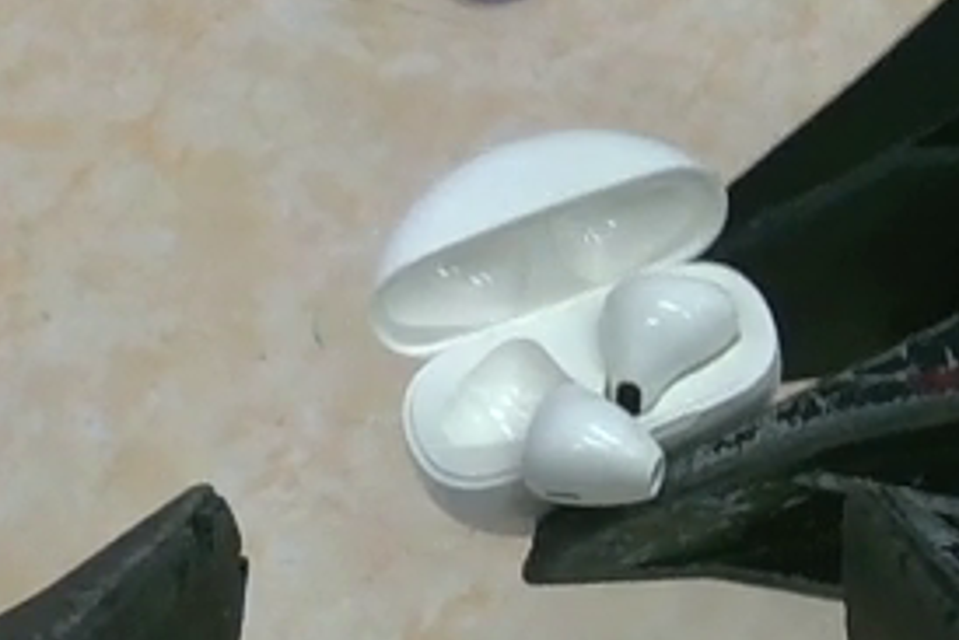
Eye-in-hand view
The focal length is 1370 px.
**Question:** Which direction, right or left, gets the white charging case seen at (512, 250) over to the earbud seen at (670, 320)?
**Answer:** right

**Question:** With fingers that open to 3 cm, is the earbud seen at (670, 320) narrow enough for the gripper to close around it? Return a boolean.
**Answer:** true

